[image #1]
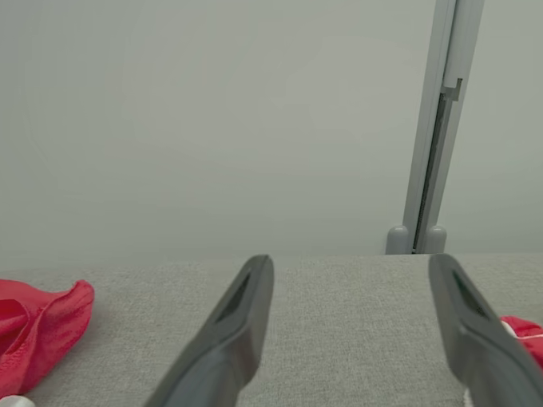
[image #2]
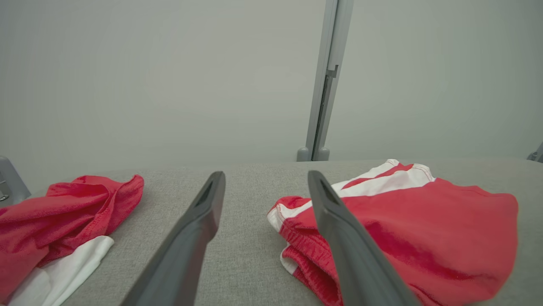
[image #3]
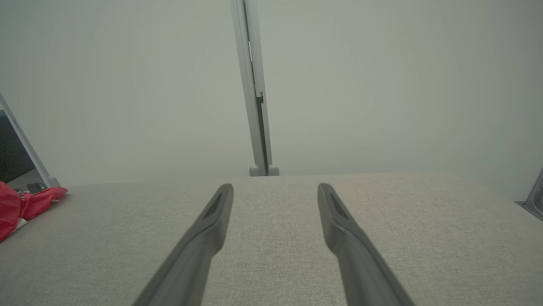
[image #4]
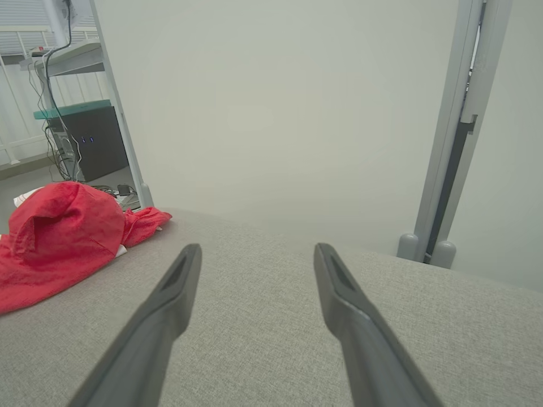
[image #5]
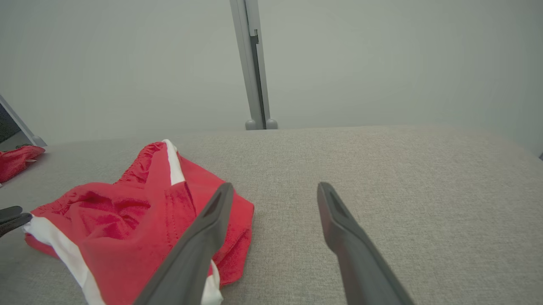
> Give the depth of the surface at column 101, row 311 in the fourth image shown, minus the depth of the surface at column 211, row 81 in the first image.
-327 mm
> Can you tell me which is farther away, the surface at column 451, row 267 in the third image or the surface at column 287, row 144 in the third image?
the surface at column 287, row 144 in the third image
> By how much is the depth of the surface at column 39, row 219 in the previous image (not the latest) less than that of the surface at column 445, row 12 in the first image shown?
249 mm
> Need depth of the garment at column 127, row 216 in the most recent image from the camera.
227 mm
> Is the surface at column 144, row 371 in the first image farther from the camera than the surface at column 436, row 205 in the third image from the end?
nope
